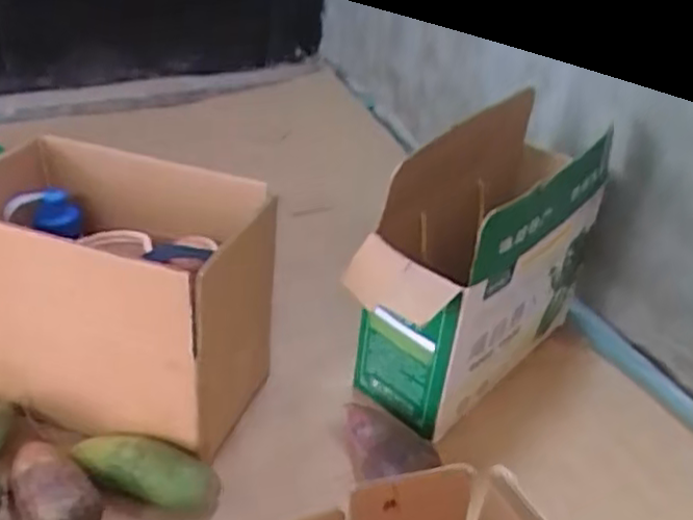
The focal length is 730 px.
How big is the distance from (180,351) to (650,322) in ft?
2.316

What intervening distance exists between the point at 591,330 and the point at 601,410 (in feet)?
0.544

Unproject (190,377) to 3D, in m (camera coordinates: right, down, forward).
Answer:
(-0.169, 0.127, 0.790)

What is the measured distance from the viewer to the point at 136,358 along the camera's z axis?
0.774 m

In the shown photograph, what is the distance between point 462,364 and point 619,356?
0.336 metres

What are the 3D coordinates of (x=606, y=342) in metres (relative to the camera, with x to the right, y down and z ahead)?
(0.398, 0.127, 1.115)

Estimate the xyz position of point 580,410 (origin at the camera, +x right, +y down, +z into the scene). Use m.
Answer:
(0.321, 0.207, 0.999)

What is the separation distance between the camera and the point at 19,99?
164.6 cm

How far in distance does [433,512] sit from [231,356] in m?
0.442

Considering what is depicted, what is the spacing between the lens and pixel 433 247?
1048mm

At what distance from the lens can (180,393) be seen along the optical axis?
2.652 feet

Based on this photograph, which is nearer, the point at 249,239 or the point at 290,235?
the point at 249,239

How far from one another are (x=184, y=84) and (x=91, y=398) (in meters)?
0.970

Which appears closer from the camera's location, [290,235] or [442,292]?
[442,292]

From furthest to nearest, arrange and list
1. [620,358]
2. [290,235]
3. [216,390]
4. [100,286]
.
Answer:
[290,235], [620,358], [216,390], [100,286]

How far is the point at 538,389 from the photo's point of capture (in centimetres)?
102.4

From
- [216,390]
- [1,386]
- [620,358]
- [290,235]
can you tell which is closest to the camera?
[216,390]

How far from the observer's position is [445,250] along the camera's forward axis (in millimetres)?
1081

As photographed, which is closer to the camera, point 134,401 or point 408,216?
point 134,401

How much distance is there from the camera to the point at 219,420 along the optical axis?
33.01 inches

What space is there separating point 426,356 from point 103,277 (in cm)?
38.6

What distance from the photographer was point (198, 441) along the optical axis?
857mm

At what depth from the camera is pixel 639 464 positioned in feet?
3.089
